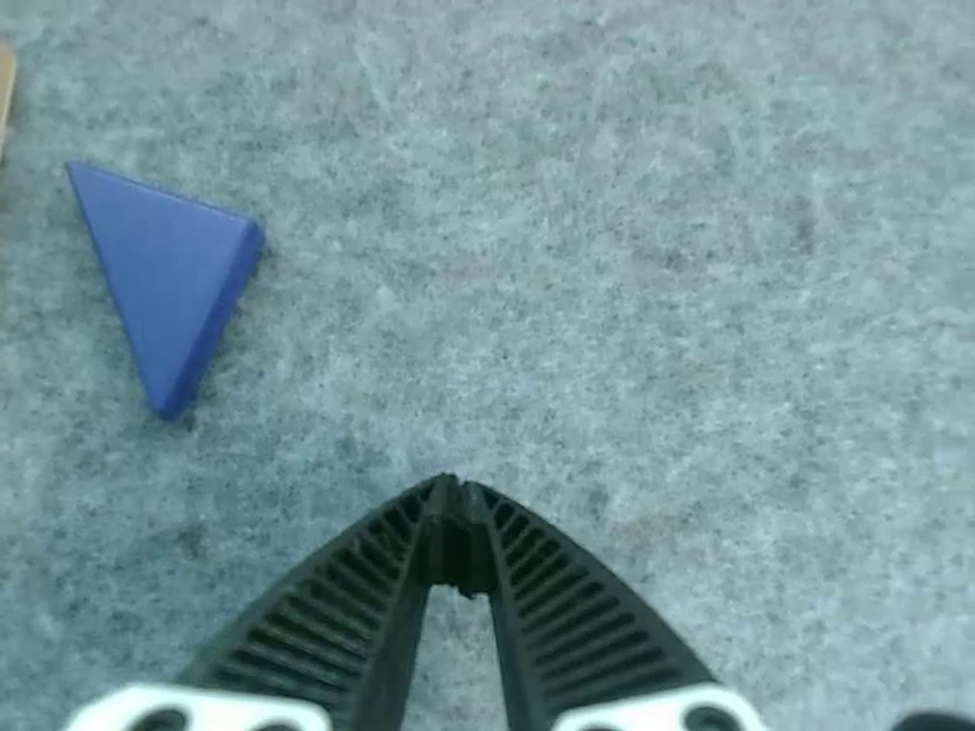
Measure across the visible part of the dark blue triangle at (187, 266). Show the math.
Actual size ≈ 3.3 cm
Edges: (111, 294), (263, 240)
Apparent size = √((263 − 111)² + (294 − 240)²) = 161 px
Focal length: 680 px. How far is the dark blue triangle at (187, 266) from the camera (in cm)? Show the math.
Depth = focal length × actual size ÷ apparent size = 680 × 3.3 ÷ 161 = 13.9 cm
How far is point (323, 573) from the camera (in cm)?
9.7
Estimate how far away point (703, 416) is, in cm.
14.7
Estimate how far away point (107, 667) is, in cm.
13.8
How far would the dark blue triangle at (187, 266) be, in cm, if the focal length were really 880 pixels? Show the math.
Depth = focal length × actual size ÷ apparent size = 880 × 3.3 ÷ 161 = 18.0 cm
